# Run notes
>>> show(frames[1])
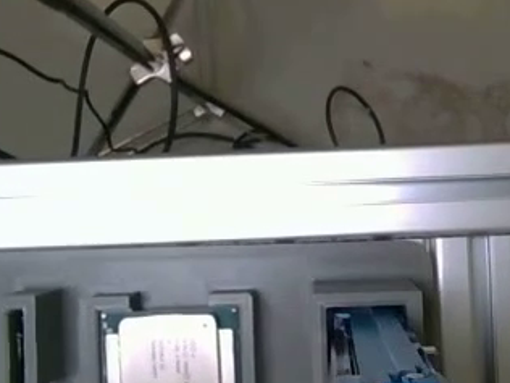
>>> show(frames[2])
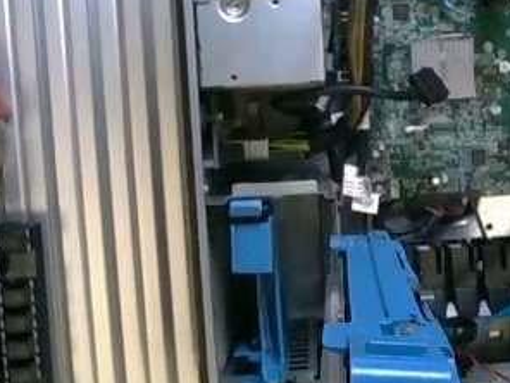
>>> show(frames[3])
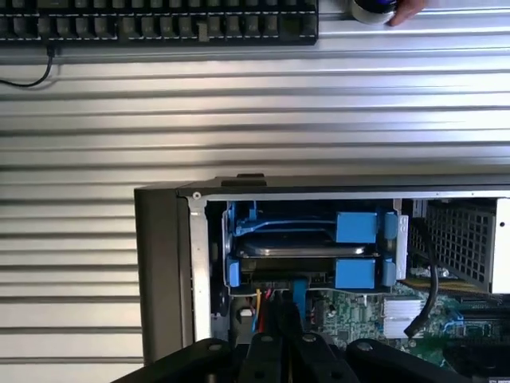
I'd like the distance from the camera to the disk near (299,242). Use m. The z-distance from the camera to the disk near (299,242) is 0.23 metres.
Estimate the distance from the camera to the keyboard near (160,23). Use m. The keyboard near (160,23) is at a depth of 0.32 metres.
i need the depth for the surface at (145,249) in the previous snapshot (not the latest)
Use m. The camera sees the surface at (145,249) in the previous snapshot (not the latest) at a depth of 0.53 metres.
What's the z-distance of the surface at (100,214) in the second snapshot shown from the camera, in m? The depth of the surface at (100,214) in the second snapshot shown is 0.53 metres.
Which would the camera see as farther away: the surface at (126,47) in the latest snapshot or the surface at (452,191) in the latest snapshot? When the surface at (126,47) in the latest snapshot and the surface at (452,191) in the latest snapshot are compared by camera distance, the farther is the surface at (126,47) in the latest snapshot.
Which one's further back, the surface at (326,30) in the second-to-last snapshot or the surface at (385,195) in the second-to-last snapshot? Between the surface at (326,30) in the second-to-last snapshot and the surface at (385,195) in the second-to-last snapshot, the object deeper in the scene is the surface at (385,195) in the second-to-last snapshot.
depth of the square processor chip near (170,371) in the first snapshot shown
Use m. The range from the camera to the square processor chip near (170,371) in the first snapshot shown is 0.25 metres.
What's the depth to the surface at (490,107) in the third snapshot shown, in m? The surface at (490,107) in the third snapshot shown has a depth from the camera of 0.36 metres.
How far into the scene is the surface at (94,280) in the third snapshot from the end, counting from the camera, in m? The camera is separated from the surface at (94,280) in the third snapshot from the end by 0.27 metres.
